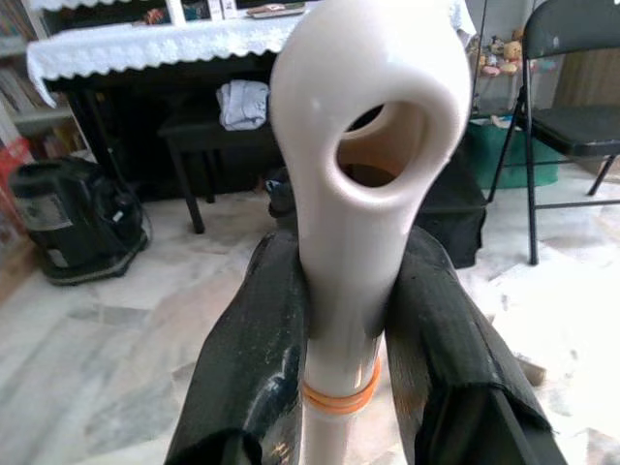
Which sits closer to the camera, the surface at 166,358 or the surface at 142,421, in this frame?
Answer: The surface at 142,421
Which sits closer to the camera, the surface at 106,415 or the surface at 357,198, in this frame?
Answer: The surface at 357,198
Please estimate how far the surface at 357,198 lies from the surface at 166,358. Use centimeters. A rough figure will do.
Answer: ~115 centimeters
